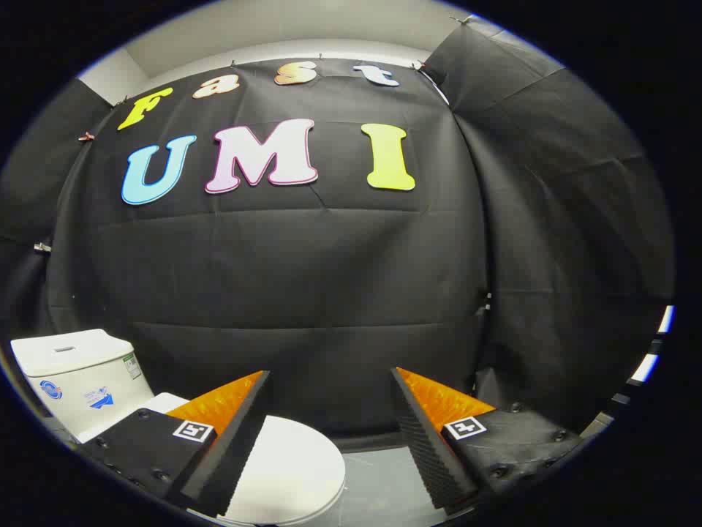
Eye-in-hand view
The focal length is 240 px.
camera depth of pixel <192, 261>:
50.9 cm
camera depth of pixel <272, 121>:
59.8 cm
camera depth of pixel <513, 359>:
58.2 cm
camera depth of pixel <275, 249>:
56.0 cm
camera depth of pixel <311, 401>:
53.2 cm
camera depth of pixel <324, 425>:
52.9 cm
